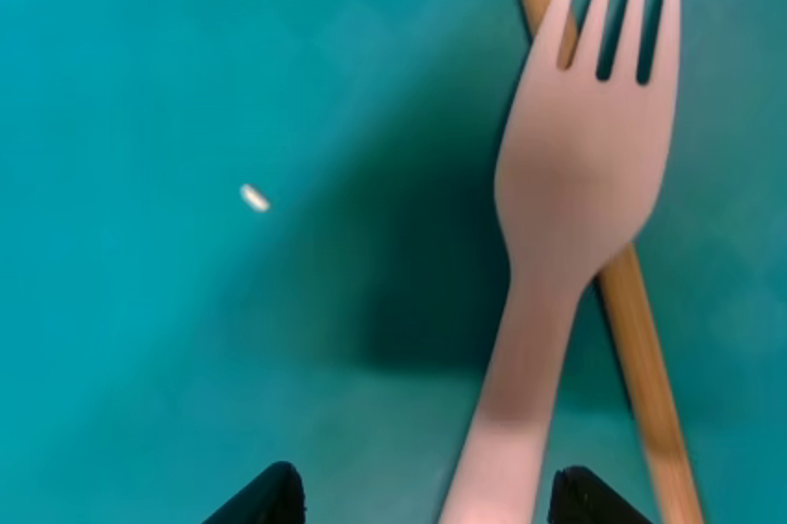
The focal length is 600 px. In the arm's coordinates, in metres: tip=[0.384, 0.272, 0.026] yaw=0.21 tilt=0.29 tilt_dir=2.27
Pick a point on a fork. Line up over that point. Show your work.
Fork: pixel (586, 143)
Going straight down, the gripper lands at: (445, 424)
Gap right in the image: about 0.025 m
Gap up in the image: about 0.055 m
Image right, in the arm's axes = (cos(yaw), sin(yaw)) = (cos(0.21), sin(0.21)) = (0.978, 0.208)
Image up, in the arm's axes = (-sin(yaw), cos(yaw)) = (-0.208, 0.978)
Move = gap right * image right + gap up * image up = 0.025 * (0.978, 0.208) + 0.055 * (-0.208, 0.978) = (0.013, 0.059) m
Goal = tip + move = (0.384, 0.272) + (0.013, 0.059) = (0.397, 0.331) m
Length of the move = sqrt(0.013^2 + 0.059^2) = 0.060 m
Lined up before the move (within 0.02 m)? 0.060 >= 0.02, so no
